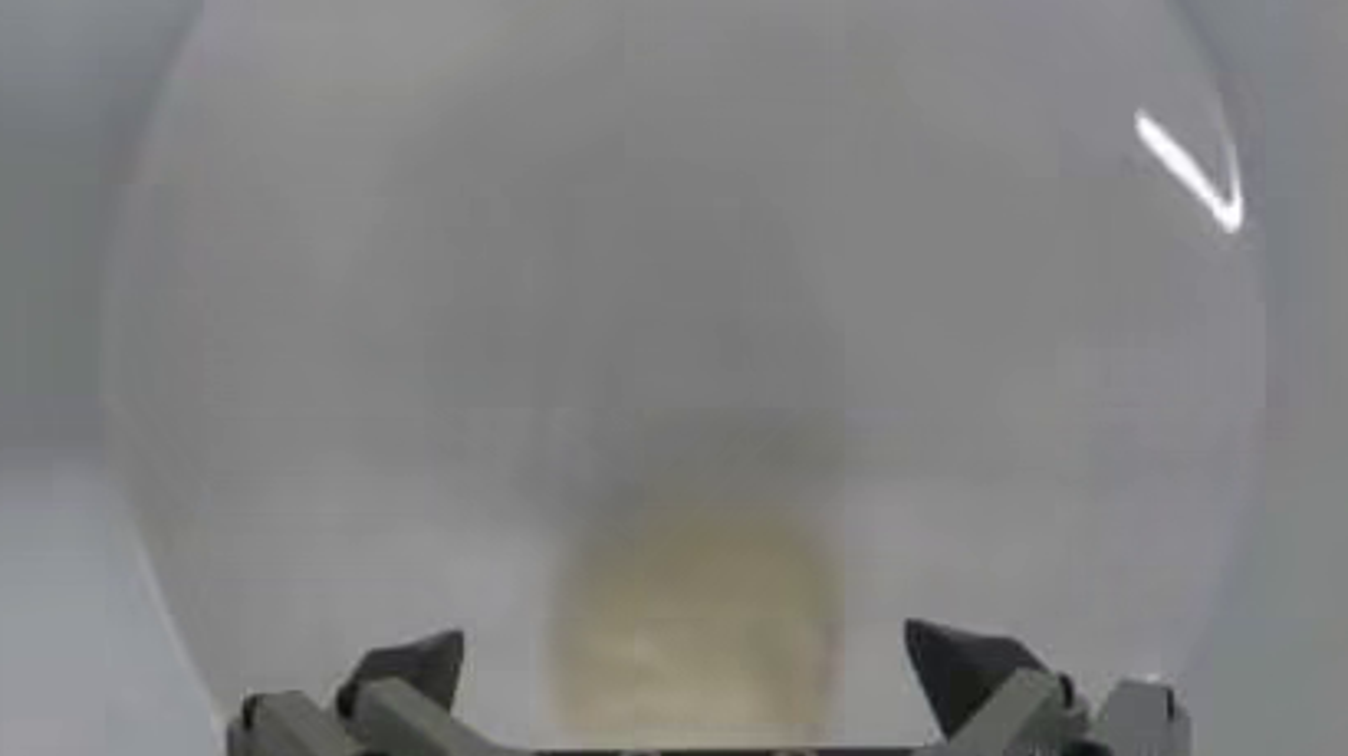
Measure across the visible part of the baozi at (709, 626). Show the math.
Real size ≈ 8.2 cm
Edge pixels: (553, 626), (840, 626)
Apparent size = 840 − 553 = 287 px
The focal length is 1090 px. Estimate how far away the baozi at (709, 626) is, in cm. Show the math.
Depth = focal length × real size ÷ apparent size = 1090 × 8.2 ÷ 287 = 31.1 cm
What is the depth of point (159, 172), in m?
0.244
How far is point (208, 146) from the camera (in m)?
0.248
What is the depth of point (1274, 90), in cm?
34.5
